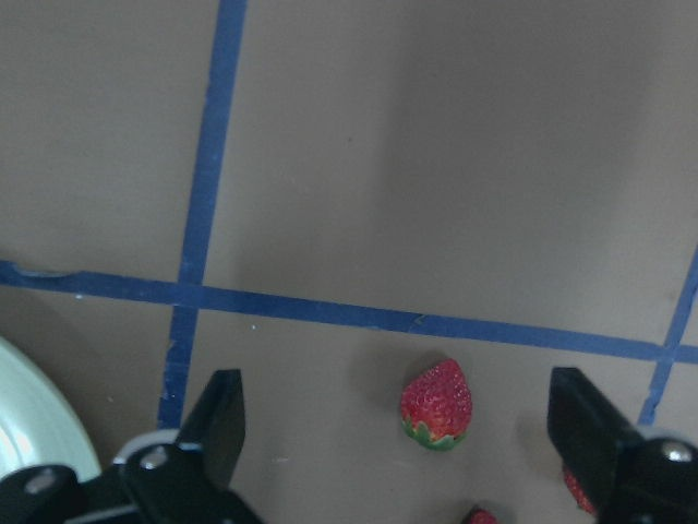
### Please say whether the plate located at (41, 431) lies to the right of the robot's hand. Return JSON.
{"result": false}

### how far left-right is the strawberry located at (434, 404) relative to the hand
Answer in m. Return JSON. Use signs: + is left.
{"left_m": -0.019}

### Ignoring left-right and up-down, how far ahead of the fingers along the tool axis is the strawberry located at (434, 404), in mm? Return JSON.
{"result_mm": 49}

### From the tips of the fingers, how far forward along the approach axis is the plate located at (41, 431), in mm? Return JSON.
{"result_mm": 26}

